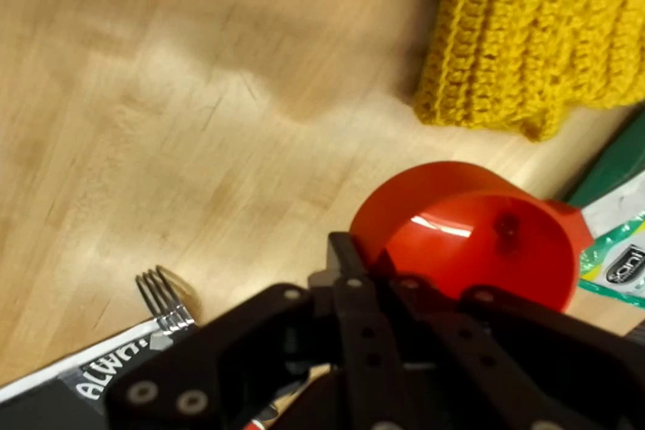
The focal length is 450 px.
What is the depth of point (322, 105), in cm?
28.5
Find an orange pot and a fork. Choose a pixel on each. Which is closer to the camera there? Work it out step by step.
Orange pot: at (473, 244), depth ~ 19.1 cm
Fork: at (161, 299), depth ~ 34.5 cm
Comparison: 19.1 < 34.5
Closer to the camera: orange pot
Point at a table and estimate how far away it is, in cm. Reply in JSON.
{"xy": [101, 170], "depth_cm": 29.3}
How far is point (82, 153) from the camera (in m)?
0.286
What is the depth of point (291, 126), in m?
0.290
